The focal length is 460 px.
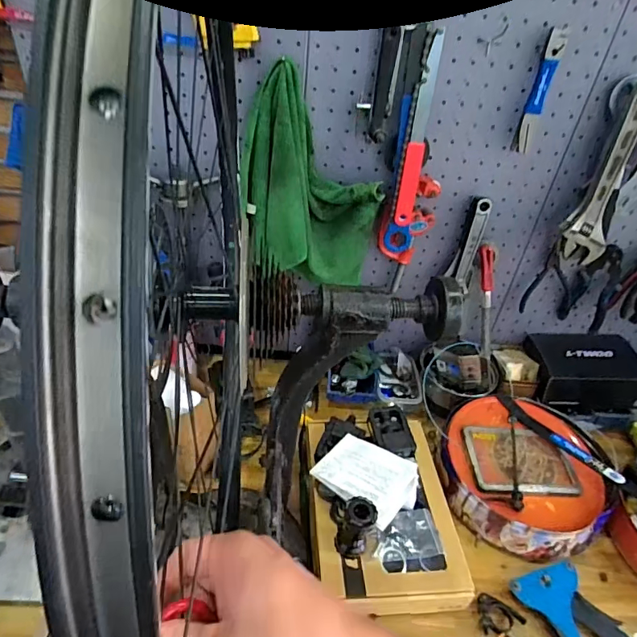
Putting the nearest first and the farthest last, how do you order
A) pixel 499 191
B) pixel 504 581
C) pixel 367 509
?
1. pixel 367 509
2. pixel 504 581
3. pixel 499 191

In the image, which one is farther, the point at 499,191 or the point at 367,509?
the point at 499,191

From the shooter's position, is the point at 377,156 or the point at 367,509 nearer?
the point at 367,509

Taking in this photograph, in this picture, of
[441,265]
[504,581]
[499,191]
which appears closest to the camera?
[504,581]

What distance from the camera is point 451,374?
0.959 metres

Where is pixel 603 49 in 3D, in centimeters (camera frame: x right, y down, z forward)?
(42.6, -40.2, 69.0)

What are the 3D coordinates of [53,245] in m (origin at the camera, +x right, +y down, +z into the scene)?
(-0.063, -0.017, 0.110)

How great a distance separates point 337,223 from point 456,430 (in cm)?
43.8

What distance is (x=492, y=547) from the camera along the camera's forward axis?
771 mm

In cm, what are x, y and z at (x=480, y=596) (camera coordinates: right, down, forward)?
(24.5, 42.1, 69.9)

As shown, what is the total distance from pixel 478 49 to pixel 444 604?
2.702 ft

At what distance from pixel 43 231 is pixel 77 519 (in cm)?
7.3

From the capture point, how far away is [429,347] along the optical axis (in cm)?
100.9

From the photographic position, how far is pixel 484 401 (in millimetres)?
914

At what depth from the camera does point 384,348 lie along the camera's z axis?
1041 millimetres

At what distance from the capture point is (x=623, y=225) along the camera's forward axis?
0.862m

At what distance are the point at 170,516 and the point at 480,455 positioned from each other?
551mm

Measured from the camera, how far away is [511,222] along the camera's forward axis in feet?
2.836

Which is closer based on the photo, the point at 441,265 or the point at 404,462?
the point at 404,462

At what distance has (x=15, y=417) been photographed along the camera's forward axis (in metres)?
0.594

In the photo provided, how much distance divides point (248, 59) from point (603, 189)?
606 mm

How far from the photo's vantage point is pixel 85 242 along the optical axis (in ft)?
0.377

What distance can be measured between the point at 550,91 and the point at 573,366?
54.8 centimetres
